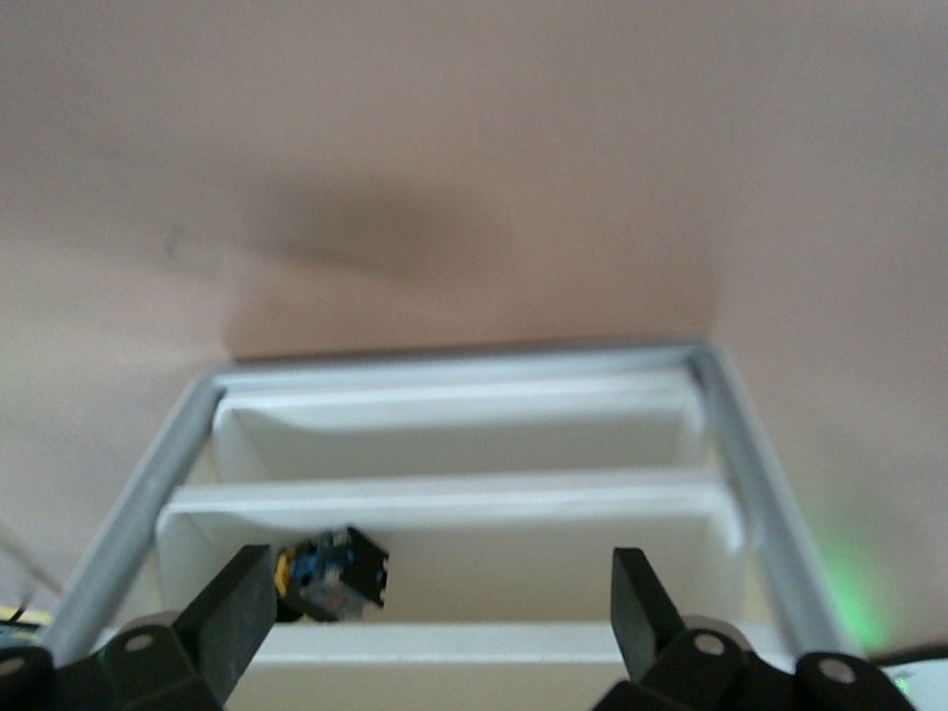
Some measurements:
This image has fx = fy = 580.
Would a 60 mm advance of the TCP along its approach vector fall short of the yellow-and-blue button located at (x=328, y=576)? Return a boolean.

True

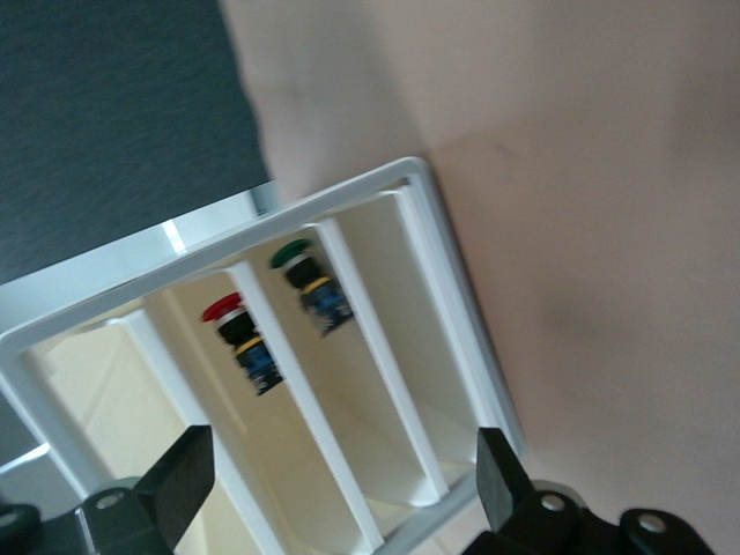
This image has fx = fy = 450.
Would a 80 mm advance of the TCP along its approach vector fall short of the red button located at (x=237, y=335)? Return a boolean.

True

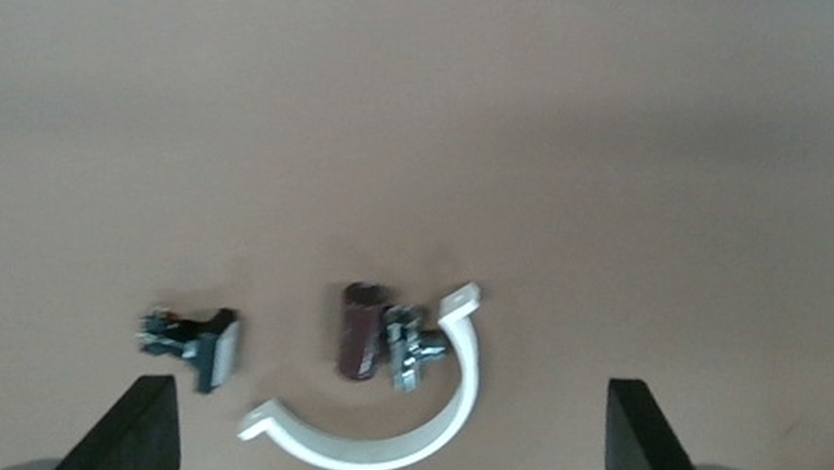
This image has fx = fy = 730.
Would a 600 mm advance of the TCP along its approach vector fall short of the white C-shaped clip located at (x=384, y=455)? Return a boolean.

False

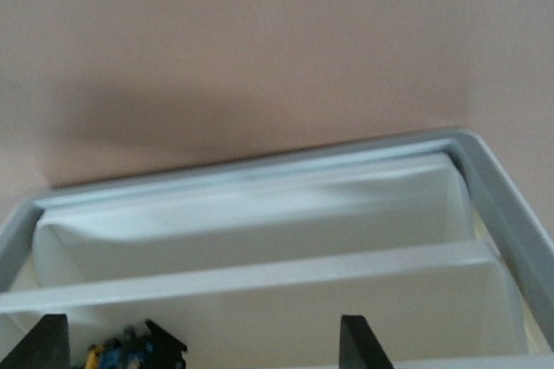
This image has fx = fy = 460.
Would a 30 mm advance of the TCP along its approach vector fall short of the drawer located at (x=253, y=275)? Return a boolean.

True

